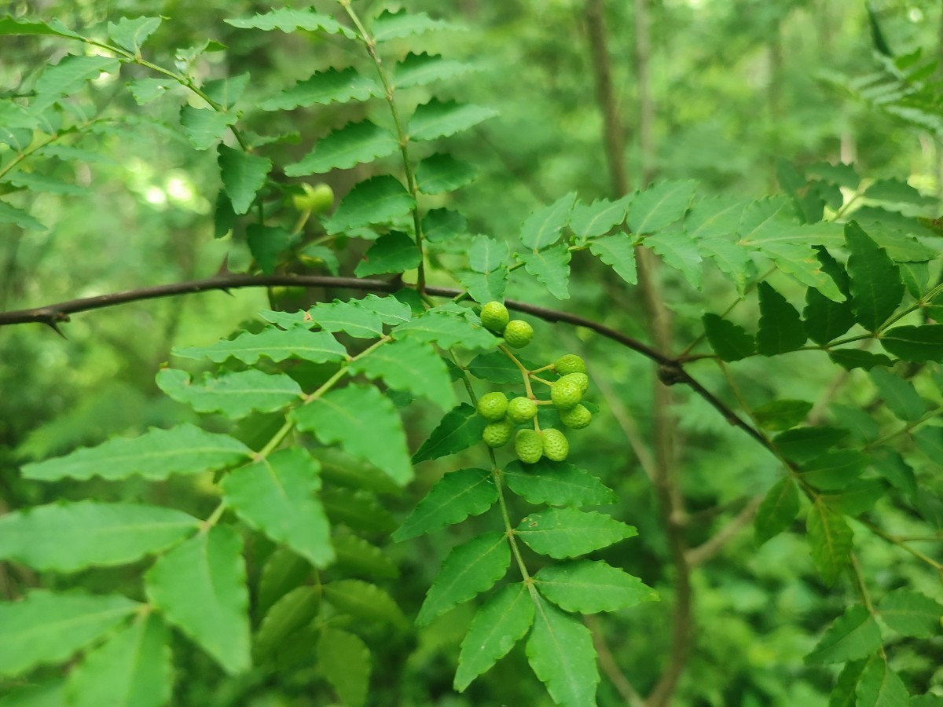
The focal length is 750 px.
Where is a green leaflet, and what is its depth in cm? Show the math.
Position in the image: (145, 456)
Edges: (23, 470), (247, 447)
Size in the image = sqrt((247 - 23)**2 + (470 - 447)**2) = 225 px
Actual size ~ 3.2 cm
Depth = focal length * actual size / size in the image = 750 * 3.2 / 225 = 10.7 cm
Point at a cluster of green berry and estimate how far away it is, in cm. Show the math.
Position in the image: (529, 404)
Edges: (499, 302), (552, 460)
Size in the image = sqrt((552 - 499)**2 + (460 - 302)**2) = 167 px
Actual size ~ 3.1 cm
Depth = focal length * actual size / size in the image = 750 * 3.1 / 167 = 13.9 cm
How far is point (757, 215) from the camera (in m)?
0.154
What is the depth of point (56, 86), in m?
0.145
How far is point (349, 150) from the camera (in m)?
0.163
